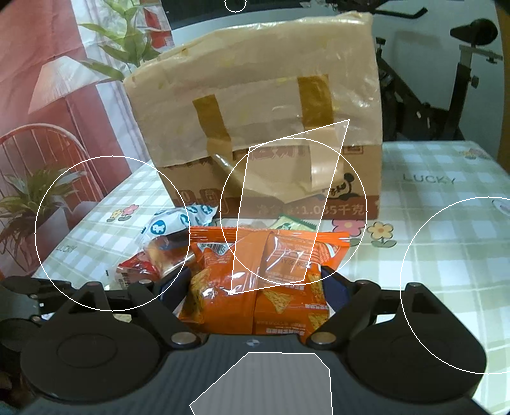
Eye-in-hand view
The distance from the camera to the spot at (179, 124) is 254 mm.
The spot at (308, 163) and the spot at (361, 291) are 176 mm apart.
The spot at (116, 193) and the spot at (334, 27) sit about 596 mm from each other.
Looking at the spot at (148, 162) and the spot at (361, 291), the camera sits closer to the spot at (361, 291).
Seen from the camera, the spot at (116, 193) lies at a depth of 549 mm.
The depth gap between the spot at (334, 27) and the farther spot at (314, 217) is 135 mm.
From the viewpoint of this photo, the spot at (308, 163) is 237 mm away.
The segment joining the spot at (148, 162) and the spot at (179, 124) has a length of 483 mm.
